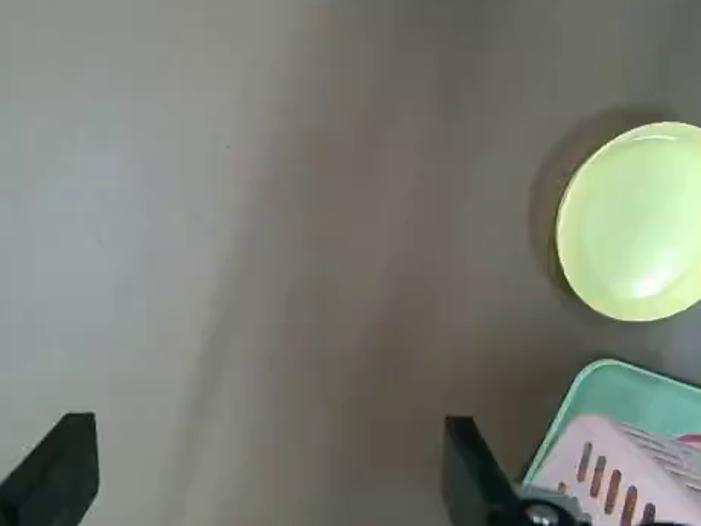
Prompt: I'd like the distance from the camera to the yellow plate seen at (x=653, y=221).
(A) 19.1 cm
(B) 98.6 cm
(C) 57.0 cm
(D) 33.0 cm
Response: C

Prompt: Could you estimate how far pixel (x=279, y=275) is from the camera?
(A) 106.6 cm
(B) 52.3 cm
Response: B

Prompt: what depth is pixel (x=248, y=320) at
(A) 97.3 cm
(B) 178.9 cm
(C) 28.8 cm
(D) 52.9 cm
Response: D

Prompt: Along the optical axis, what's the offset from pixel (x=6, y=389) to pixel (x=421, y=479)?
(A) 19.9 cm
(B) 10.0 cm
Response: B

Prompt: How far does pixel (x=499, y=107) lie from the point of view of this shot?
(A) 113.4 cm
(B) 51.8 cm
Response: B

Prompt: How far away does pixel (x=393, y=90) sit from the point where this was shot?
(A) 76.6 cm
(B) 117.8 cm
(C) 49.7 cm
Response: C

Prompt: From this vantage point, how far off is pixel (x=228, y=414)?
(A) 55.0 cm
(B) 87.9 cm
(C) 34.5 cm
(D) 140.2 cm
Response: A

